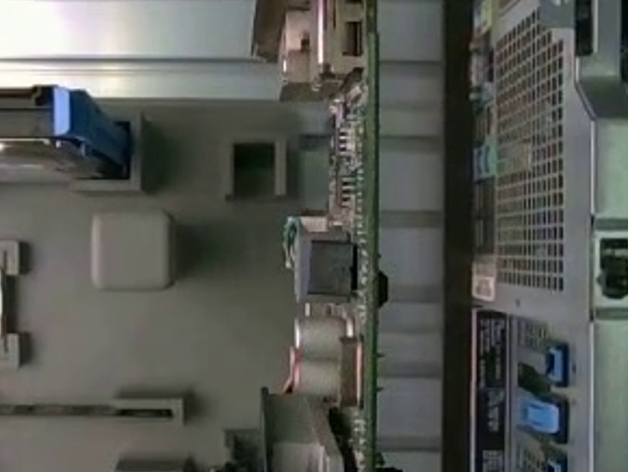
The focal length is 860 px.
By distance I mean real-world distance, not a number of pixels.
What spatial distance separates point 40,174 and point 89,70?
77 mm

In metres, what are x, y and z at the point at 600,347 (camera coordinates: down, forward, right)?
(0.037, 0.290, 0.095)

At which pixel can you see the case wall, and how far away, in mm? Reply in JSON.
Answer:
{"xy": [533, 156], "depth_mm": 349}

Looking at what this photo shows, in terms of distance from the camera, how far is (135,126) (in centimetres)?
40.5

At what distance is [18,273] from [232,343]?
116 mm

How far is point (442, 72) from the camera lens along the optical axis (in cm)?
45.5

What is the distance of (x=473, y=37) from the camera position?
437mm

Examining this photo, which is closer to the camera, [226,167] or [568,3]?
[568,3]

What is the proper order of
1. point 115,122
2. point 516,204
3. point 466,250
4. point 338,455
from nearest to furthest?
point 338,455, point 516,204, point 115,122, point 466,250

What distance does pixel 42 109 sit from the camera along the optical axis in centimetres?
29.2

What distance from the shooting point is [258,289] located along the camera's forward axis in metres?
0.45

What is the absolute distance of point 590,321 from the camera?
0.957 ft

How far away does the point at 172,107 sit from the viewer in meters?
0.45

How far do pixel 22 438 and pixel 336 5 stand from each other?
364mm

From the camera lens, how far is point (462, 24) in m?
0.44

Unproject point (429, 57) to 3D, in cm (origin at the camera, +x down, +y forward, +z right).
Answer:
(-9.4, 45.6, 6.0)

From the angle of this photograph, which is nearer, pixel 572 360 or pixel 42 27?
pixel 572 360

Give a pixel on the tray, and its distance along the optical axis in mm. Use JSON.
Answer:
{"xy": [195, 416], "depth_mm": 443}

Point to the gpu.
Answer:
[351,263]

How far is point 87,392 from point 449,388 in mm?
187
